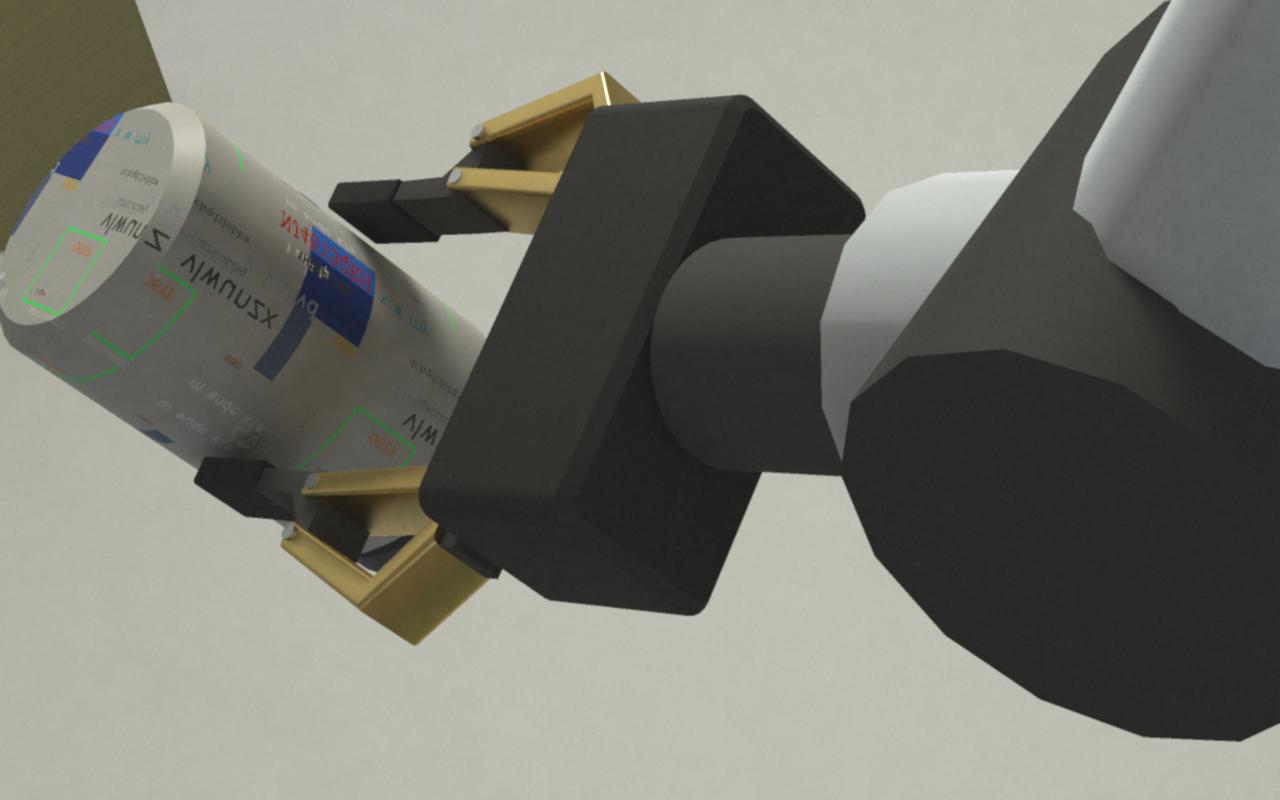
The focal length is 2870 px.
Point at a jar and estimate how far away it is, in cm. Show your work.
Location: (228, 308)
Edges: (156, 441), (314, 203)
Apparent size = sqrt((314 - 156)**2 + (441 - 203)**2) = 286 px
Actual size ~ 8.1 cm
Depth = focal length * actual size / apparent size = 2870 * 8.1 / 286 = 81.3 cm
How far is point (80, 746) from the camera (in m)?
2.422
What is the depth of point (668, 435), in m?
0.683
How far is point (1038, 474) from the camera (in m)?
0.551
